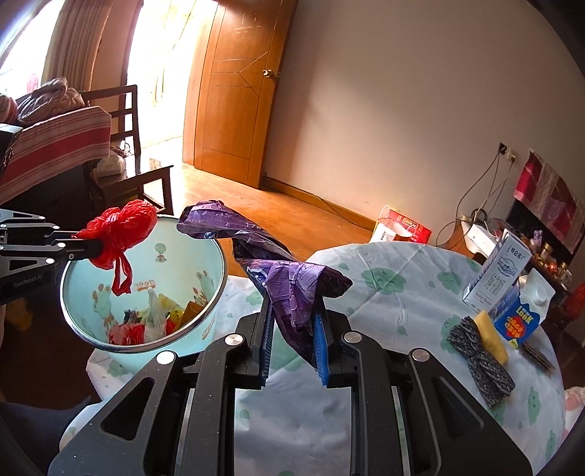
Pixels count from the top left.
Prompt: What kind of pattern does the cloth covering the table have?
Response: A pale leafy, floral print

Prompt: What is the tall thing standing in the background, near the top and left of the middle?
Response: It is a door standing open.

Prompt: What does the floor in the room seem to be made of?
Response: It seems to be made of wood.

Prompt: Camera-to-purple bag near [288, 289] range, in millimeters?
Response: 100

